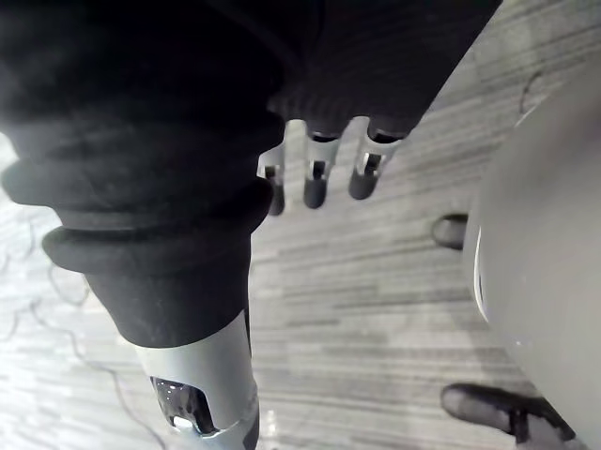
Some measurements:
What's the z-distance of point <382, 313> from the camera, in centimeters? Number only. 64.9
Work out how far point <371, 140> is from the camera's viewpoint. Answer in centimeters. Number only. 11.9
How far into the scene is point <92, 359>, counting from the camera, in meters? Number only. 1.185
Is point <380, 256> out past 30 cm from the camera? Yes
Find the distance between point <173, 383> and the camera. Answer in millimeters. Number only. 63
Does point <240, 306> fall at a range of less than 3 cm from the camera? No
